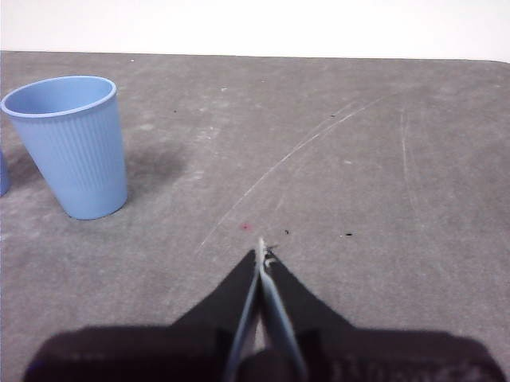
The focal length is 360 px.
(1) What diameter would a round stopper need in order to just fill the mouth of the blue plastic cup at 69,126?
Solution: approximately 7.5 cm
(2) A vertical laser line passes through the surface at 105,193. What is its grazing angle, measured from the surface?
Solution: approximately 7 degrees
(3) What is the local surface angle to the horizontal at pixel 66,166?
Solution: approximately 84 degrees
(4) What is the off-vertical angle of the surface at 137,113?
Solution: approximately 90 degrees
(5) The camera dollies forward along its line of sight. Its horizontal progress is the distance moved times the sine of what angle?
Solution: approximately 53 degrees
